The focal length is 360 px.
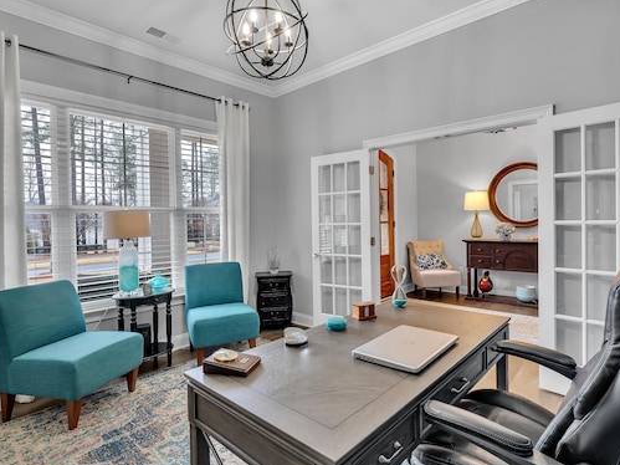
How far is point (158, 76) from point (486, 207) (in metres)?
5.07

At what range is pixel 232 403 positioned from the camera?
116 cm

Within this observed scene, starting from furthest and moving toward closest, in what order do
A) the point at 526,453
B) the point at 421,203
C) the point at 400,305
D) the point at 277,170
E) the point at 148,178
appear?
the point at 421,203 → the point at 277,170 → the point at 148,178 → the point at 400,305 → the point at 526,453

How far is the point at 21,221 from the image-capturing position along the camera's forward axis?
276 cm

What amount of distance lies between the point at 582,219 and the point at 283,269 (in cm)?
320

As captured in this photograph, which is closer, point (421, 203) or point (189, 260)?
point (189, 260)

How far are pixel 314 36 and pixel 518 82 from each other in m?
1.82

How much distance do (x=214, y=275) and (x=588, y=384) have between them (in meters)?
3.18

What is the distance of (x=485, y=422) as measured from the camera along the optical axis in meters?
0.97

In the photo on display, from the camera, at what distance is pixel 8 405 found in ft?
8.23

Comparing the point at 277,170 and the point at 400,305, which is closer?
the point at 400,305

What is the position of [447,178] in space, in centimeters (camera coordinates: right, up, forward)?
(249, 97, 634)

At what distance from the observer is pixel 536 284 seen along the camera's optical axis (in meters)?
5.37

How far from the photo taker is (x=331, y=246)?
4.09 metres

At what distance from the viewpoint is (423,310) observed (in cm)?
210

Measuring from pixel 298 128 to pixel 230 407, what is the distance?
369cm

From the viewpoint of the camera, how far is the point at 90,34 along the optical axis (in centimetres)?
316

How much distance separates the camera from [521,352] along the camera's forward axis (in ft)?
4.97

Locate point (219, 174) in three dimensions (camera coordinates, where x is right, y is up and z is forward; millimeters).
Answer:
(-976, 629, 3947)

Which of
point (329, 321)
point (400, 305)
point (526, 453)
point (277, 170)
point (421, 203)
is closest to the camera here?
point (526, 453)

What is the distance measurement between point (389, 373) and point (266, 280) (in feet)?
9.82

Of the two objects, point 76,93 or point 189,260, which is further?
point 189,260

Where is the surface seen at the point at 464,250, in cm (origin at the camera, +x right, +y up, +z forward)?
(270, -31, 618)
